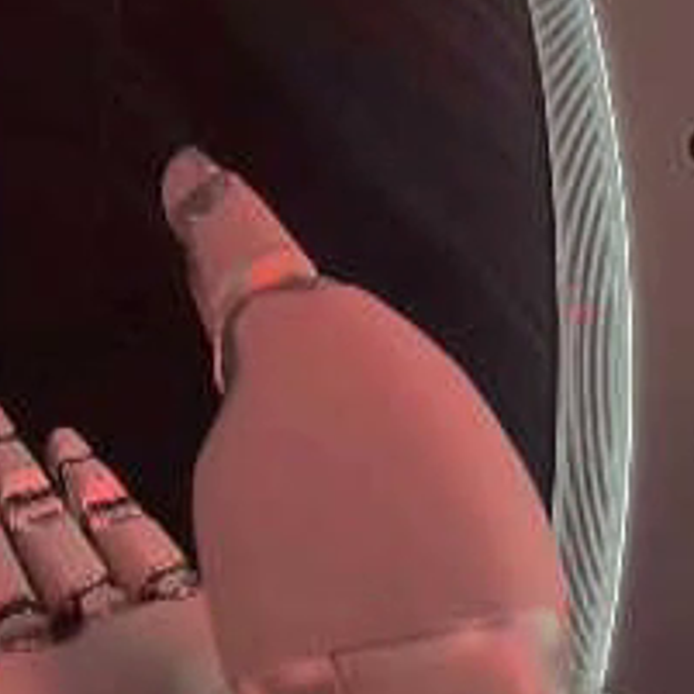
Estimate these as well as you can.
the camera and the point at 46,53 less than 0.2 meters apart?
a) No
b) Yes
a) No
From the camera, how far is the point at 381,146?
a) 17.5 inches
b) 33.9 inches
b) 33.9 inches
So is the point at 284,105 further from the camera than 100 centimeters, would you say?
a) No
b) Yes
a) No
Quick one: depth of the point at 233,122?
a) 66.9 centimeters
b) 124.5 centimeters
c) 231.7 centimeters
a) 66.9 centimeters
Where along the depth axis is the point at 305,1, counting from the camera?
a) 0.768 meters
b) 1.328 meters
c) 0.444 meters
a) 0.768 meters
